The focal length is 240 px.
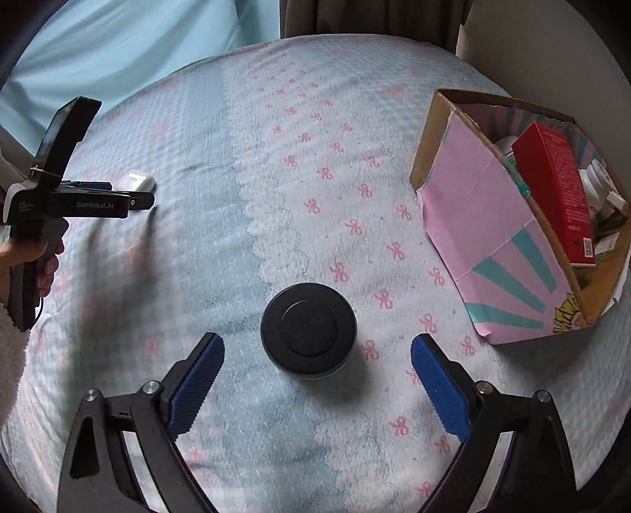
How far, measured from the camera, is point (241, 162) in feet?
0.757

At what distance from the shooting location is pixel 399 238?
7.50 inches

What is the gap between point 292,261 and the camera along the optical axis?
18.9 cm

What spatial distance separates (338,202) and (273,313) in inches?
4.65

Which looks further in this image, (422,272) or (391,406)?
(422,272)

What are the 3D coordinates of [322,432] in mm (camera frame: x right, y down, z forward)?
(4, 112, 139)

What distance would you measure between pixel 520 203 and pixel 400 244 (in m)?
0.107

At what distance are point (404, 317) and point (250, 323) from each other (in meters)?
0.114

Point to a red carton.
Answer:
(560, 189)

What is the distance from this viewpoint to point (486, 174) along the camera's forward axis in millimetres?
107

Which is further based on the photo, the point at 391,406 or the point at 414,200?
the point at 414,200

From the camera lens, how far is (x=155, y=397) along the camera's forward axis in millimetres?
61

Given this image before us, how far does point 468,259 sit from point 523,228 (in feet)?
0.194

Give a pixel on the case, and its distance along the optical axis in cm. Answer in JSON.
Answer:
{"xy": [140, 181], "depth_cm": 22.0}

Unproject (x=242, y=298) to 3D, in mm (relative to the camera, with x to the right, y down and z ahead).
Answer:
(-56, 23, 179)

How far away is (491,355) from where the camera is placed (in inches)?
5.87

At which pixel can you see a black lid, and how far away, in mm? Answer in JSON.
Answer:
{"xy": [308, 330], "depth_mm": 131}

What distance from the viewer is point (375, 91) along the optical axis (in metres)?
0.268

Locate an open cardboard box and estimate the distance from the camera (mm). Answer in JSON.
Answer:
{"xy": [477, 221], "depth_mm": 128}

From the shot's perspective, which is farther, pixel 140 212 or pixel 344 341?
pixel 140 212

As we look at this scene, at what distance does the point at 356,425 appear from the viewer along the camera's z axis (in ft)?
0.461
